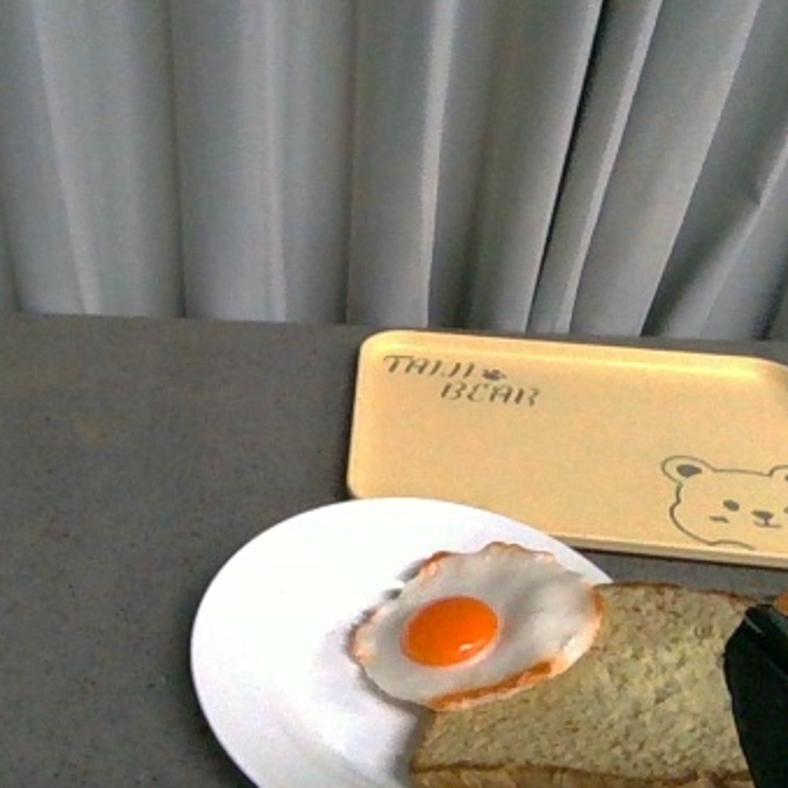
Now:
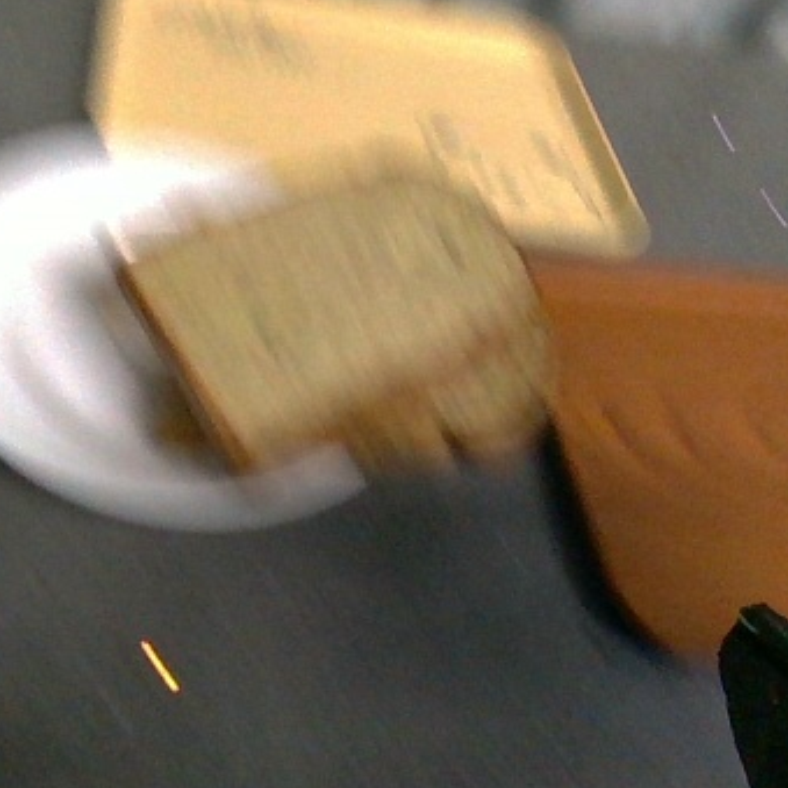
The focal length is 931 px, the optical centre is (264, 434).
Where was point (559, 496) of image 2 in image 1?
out of view
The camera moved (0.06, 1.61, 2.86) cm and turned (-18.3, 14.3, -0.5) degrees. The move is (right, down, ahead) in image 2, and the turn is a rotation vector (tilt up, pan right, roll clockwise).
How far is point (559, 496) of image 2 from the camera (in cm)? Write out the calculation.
Same point in image 1: out of view, so can't triangulate
Depth by eye: about 39.6 cm
